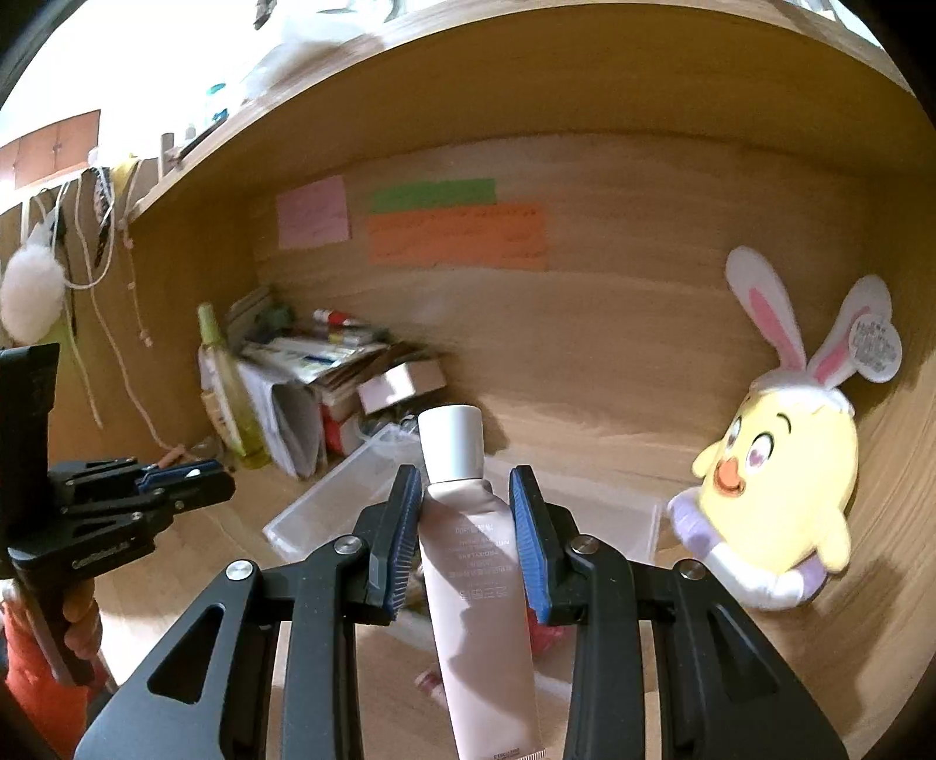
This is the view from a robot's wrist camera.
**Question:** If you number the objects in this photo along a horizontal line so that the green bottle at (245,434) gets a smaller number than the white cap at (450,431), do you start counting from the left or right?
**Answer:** left

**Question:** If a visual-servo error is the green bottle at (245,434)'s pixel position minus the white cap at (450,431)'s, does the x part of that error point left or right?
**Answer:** left

